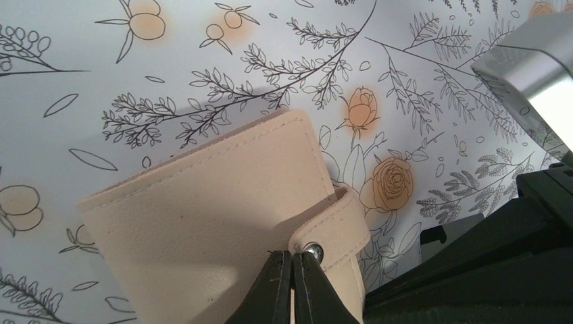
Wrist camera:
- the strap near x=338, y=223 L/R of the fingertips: right
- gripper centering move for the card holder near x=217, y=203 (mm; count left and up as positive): +24, +21
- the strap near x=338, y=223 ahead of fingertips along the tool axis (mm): 15
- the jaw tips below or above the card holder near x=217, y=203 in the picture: below
